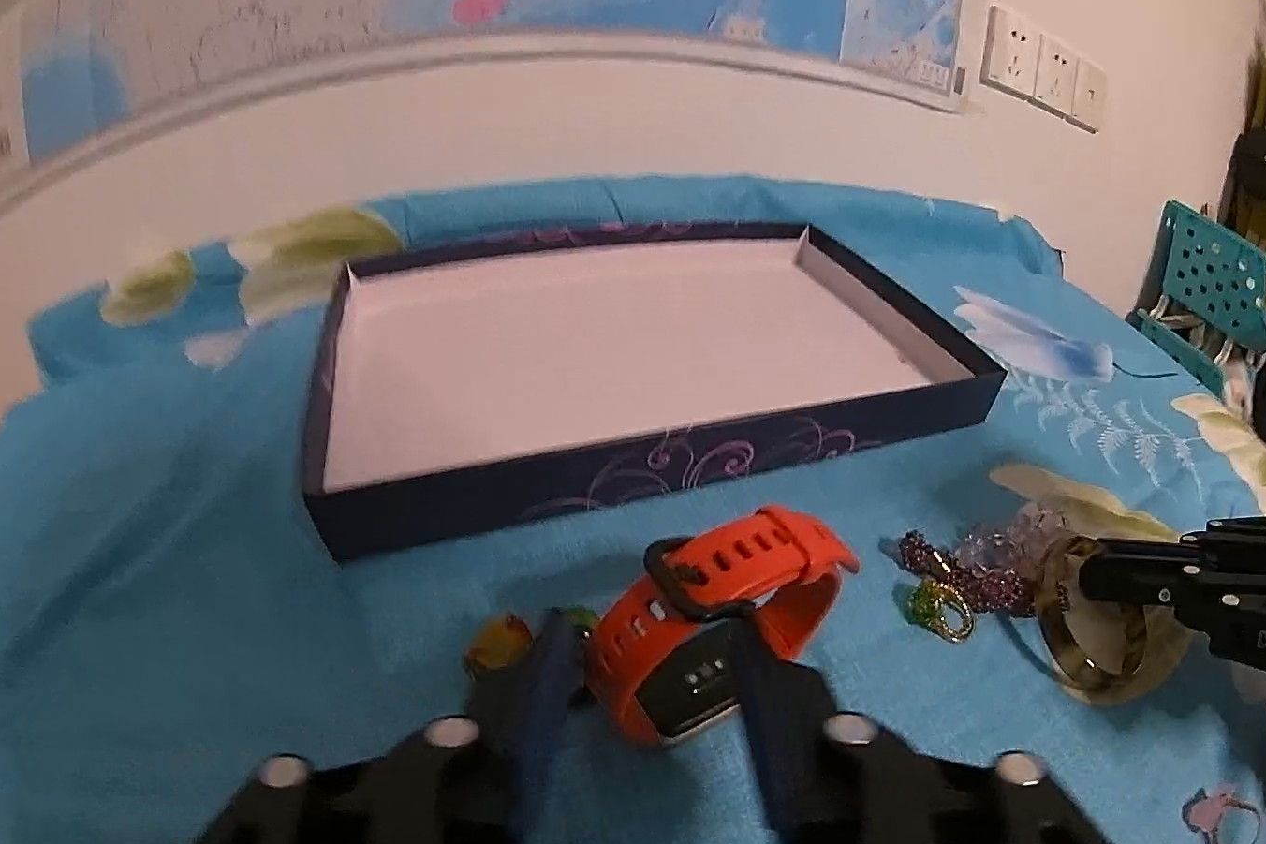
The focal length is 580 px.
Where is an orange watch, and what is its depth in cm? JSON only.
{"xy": [660, 651], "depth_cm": 10.6}
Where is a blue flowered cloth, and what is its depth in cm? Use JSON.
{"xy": [161, 478], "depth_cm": 18.0}
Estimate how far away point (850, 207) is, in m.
0.426
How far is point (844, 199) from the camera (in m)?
0.423
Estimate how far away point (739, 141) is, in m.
0.383
